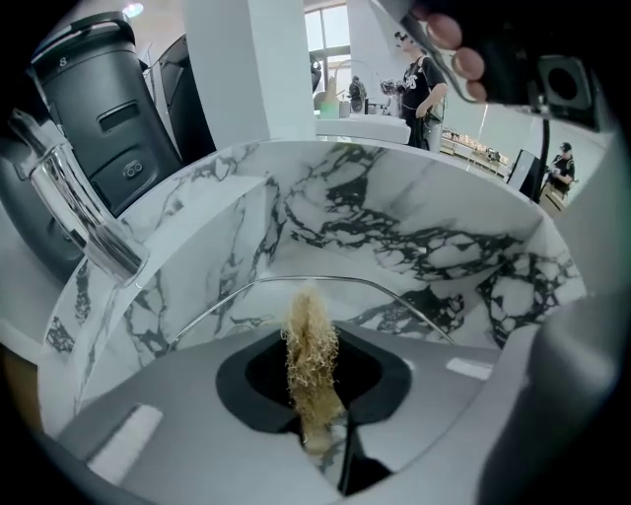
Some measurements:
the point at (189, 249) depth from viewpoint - 5 inches
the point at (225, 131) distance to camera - 12 inches
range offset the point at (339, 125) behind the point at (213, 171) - 9 inches
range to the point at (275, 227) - 9 inches
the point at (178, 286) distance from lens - 4 inches
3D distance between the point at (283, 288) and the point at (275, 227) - 4 inches
